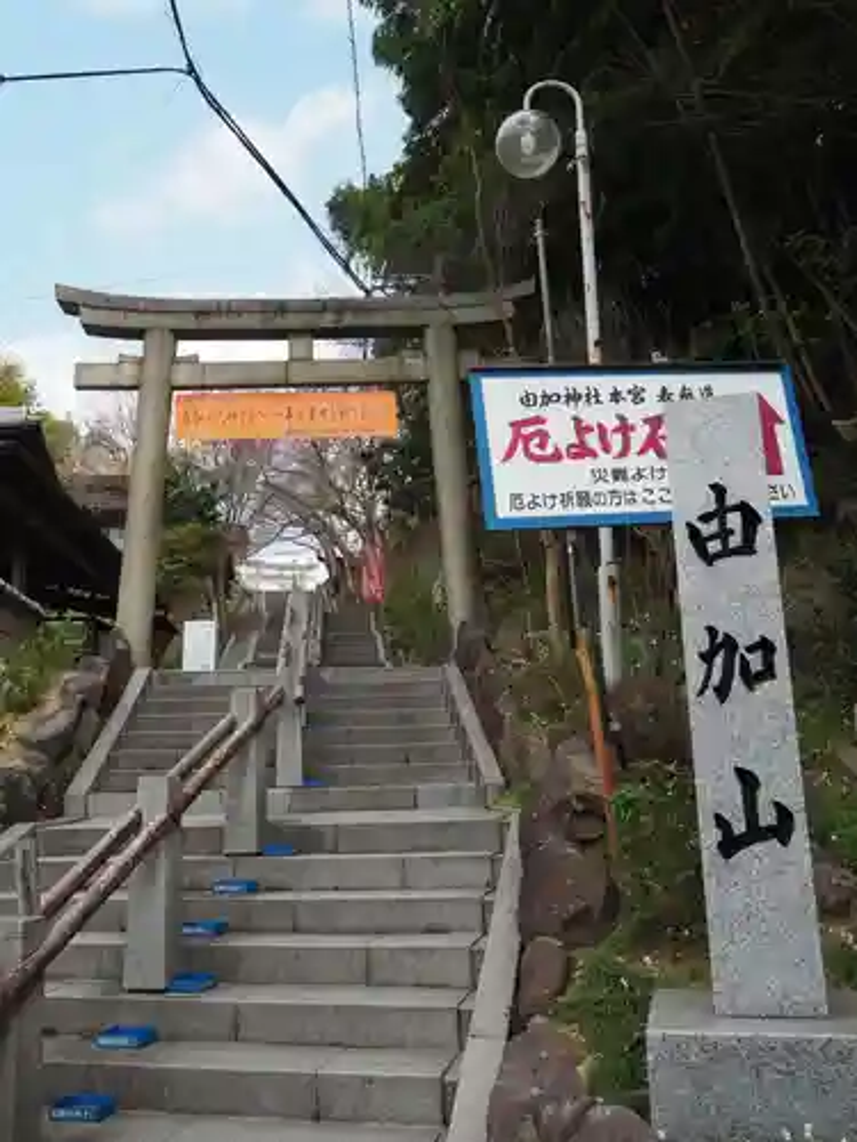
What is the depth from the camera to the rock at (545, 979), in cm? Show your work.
Edges: (537, 936), (527, 1021)
Real size across the view ≈ 38.3 cm
Apparent size = √((537 − 527)² + (1021 − 936)²) = 86 px
Focal length ≈ 1080 px
Distance from the camera = focal length × real size ÷ apparent size = 1080 × 38.3 ÷ 86 = 481.0 cm
